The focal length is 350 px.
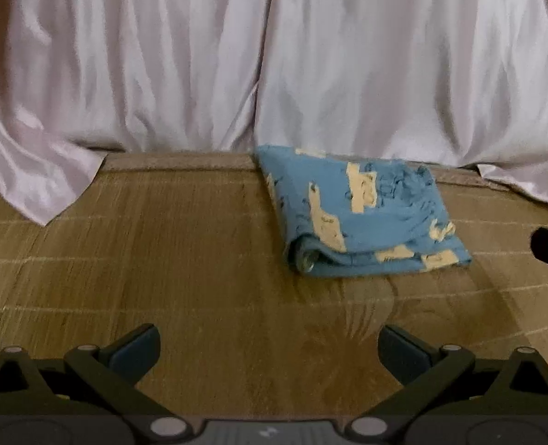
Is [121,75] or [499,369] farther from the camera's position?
[121,75]

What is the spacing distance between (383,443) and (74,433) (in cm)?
5.8

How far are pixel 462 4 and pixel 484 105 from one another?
174 millimetres

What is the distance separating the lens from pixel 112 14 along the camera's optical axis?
0.323 metres

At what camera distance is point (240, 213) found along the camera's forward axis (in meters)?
0.360

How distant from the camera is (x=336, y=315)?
0.876 ft

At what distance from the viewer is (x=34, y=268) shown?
0.260 m

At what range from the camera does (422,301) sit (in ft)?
0.938

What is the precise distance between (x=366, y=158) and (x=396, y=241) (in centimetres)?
22.3

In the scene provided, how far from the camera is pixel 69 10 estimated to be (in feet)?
0.950

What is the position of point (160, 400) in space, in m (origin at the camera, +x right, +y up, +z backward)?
(-0.075, -0.117, -0.191)

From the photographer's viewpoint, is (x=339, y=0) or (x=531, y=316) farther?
(x=339, y=0)

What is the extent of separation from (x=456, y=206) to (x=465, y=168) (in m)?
0.150

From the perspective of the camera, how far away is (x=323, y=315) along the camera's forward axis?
26.5cm

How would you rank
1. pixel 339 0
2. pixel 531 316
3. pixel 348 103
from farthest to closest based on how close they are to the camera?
pixel 348 103
pixel 339 0
pixel 531 316

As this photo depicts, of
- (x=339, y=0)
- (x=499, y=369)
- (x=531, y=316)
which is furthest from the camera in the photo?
(x=339, y=0)

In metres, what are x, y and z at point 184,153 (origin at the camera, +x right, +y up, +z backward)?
(-0.122, 0.094, -0.442)

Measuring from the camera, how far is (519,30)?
36.2cm

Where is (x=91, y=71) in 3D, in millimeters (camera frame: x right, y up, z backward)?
(-228, 192, -348)

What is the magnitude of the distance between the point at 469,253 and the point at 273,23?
1.213 feet

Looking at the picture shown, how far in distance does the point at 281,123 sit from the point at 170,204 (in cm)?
20.0

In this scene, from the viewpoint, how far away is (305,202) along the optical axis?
1.019 ft

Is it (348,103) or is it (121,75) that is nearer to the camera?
(121,75)
